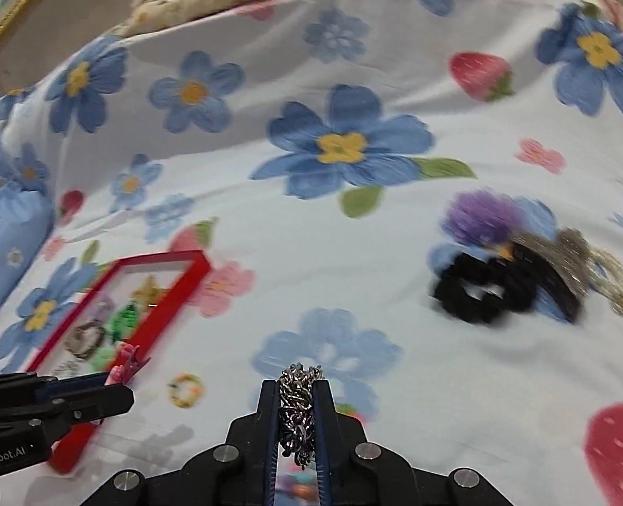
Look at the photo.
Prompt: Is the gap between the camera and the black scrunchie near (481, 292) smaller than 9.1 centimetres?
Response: No.

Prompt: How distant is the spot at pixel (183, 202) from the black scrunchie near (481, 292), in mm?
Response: 477

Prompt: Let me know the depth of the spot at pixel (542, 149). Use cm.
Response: 39.1

